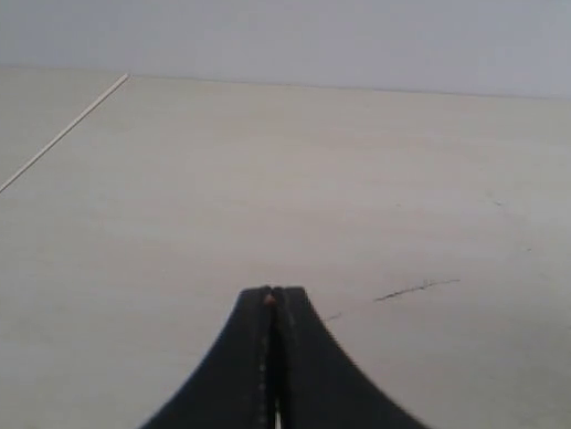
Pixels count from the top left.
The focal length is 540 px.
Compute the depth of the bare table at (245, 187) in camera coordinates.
Maybe 50.4 cm.
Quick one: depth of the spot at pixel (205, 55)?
It's roughly 67.2 cm from the lens.
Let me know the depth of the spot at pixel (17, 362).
Depth: 34.2 cm.
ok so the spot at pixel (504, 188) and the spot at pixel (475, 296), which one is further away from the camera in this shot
The spot at pixel (504, 188) is deeper.
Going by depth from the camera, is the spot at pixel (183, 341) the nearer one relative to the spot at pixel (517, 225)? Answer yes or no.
Yes
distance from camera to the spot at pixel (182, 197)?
49.0 cm or so.
